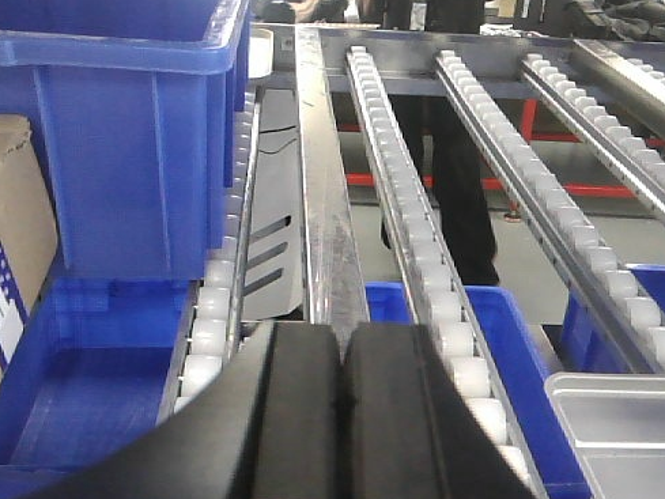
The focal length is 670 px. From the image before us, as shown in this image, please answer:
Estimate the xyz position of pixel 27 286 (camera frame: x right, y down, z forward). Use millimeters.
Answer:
(-180, 22, 399)

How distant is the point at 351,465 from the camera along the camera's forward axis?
0.083 meters

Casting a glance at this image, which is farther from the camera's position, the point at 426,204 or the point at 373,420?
the point at 426,204

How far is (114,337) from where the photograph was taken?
114.8cm

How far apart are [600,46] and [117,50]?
86.5 centimetres

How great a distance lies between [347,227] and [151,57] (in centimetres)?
18.9

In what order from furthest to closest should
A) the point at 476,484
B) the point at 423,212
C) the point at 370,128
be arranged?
the point at 370,128
the point at 423,212
the point at 476,484

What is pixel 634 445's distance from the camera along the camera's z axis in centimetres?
35.8

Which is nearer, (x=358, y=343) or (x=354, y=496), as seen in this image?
(x=354, y=496)

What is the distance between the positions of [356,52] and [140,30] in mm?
354

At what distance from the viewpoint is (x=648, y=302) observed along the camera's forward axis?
508 mm

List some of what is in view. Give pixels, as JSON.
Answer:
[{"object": "grey floor", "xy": [522, 246]}]

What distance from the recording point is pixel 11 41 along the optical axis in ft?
1.180

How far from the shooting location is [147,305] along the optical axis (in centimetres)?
113.1

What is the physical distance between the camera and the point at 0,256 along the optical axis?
1.192 feet

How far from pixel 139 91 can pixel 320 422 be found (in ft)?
1.115

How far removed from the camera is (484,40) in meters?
1.047

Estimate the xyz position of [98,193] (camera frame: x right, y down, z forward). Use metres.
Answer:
(-0.152, -0.036, 0.435)
